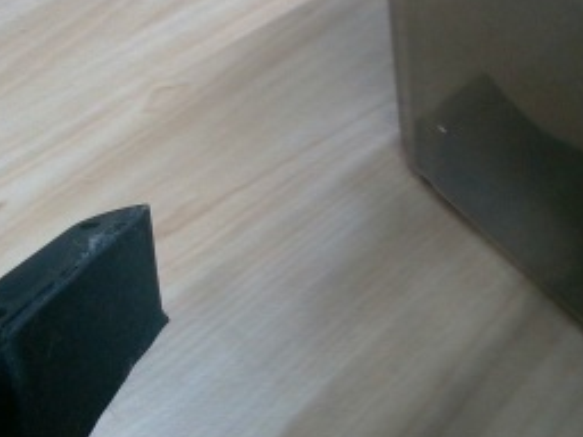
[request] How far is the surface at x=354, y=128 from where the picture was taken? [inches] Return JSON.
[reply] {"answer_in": 7.5}
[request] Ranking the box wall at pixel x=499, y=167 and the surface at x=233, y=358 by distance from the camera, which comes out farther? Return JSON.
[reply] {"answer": "surface at x=233, y=358"}
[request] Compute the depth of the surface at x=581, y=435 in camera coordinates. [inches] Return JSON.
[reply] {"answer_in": 4.9}
